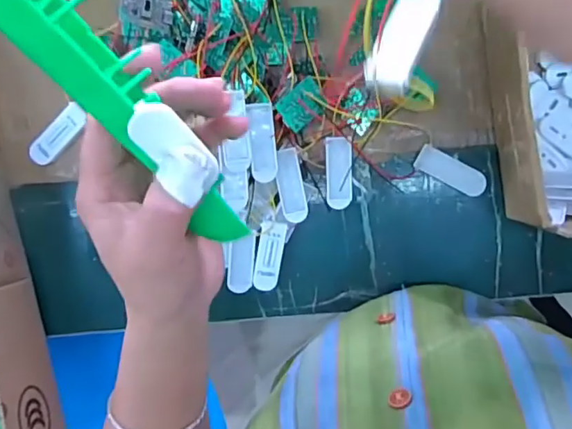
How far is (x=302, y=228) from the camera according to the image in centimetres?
42.7

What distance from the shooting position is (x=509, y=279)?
16.31 inches

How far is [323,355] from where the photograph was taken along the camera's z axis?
0.334m

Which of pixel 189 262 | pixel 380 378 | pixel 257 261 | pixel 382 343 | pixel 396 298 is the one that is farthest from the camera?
pixel 257 261

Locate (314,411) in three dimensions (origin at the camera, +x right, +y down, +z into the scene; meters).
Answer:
(0.016, 0.109, 0.291)

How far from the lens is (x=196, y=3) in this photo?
1.310 feet

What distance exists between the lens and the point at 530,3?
0.173 m

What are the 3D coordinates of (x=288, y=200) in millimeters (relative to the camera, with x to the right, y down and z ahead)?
(2, -11, 411)

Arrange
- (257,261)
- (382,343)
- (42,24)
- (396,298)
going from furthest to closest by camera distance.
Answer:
1. (257,261)
2. (396,298)
3. (382,343)
4. (42,24)

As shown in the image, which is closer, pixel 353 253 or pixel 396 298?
pixel 396 298

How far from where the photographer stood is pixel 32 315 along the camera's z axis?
0.436 m

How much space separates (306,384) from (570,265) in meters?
0.242

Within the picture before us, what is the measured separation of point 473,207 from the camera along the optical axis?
1.357 feet

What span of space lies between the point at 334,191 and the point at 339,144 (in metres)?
0.037

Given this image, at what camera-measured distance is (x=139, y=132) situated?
0.688ft

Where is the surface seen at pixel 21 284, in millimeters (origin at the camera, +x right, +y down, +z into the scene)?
(-212, 56, 430)

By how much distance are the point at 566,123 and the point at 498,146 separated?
1.95 inches

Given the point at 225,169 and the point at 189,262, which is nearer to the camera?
the point at 189,262

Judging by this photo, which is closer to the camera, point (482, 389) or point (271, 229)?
point (482, 389)

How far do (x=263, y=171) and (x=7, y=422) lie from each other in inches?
10.08

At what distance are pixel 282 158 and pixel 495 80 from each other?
0.174m

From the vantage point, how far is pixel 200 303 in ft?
0.924

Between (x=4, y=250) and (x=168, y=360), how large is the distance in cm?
21.0
